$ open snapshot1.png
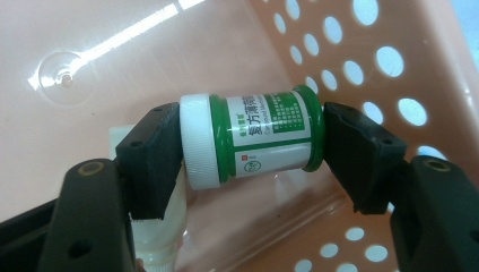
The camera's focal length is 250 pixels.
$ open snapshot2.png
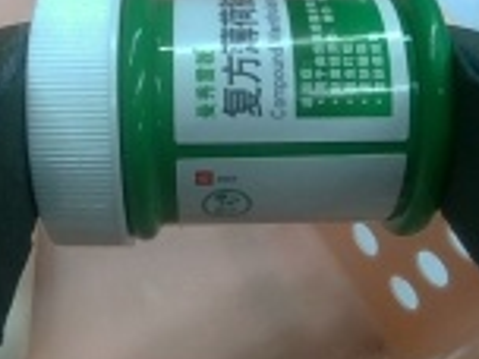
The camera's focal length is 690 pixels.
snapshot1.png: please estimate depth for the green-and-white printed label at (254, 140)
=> Roughly 3.3 inches.
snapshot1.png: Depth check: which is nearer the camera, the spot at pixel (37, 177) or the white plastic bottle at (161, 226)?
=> The white plastic bottle at (161, 226) is closer.
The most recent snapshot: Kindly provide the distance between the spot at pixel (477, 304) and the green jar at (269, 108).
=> The distance is about 3.0 inches.
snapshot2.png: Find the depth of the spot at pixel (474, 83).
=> Somewhere near 3.3 inches.
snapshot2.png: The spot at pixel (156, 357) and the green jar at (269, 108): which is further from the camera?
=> The spot at pixel (156, 357).
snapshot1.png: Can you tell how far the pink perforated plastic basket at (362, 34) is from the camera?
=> Approximately 2.7 inches.
